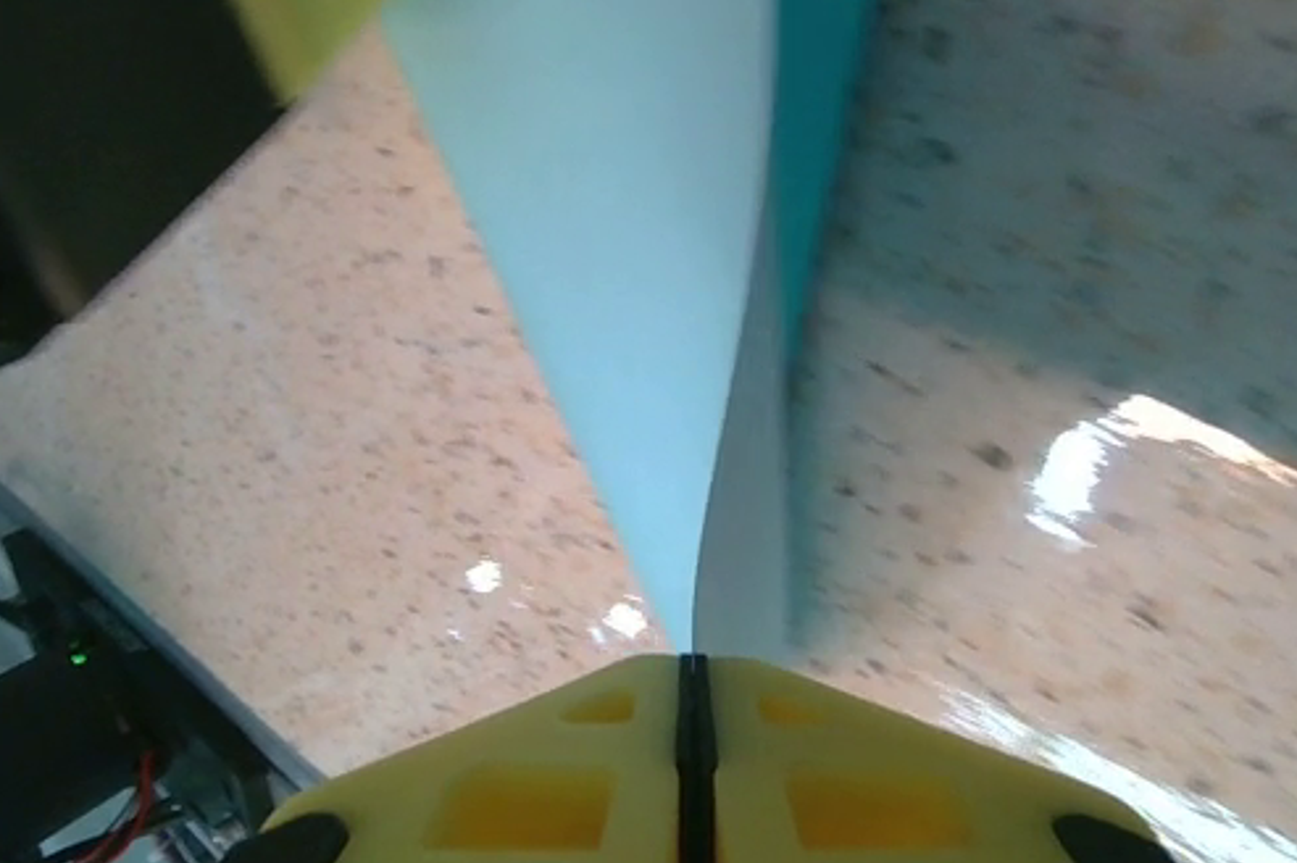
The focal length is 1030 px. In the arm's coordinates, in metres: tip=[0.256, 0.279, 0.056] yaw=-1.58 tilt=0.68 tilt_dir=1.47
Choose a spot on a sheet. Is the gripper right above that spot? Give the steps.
Sheet: at (598, 77)
Going straight down, the gripper lands at: (942, 479)
Offset right in the picture ≈ -0.051 m
Offset up in the picture ≈ 0.045 m
Picture right, in the arm's axes = (cos(yaw), sin(yaw)) = (cos(-1.58), sin(-1.58)) = (-0.009, -1.000)
Picture up, in the arm's axes = (-sin(yaw), cos(yaw)) = (1.000, -0.009)
Move = offset right * picture right + offset up * picture up = -0.051 * (-0.009, -1.000) + 0.045 * (1.000, -0.009) = (0.045, 0.051) m
Goal = tip + move = (0.256, 0.279) + (0.045, 0.051) = (0.301, 0.330) m
Length of the move = sqrt(0.045^2 + 0.051^2) = 0.068 m
Lined up (within 0.02 m)? 0.068 >= 0.02, so no
